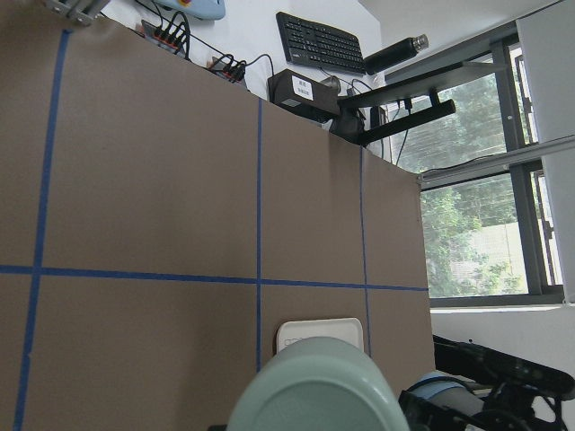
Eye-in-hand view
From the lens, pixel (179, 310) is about 673mm away.
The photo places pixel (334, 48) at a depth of 1367mm.
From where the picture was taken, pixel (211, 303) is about 724mm away.
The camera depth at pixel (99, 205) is 604mm.
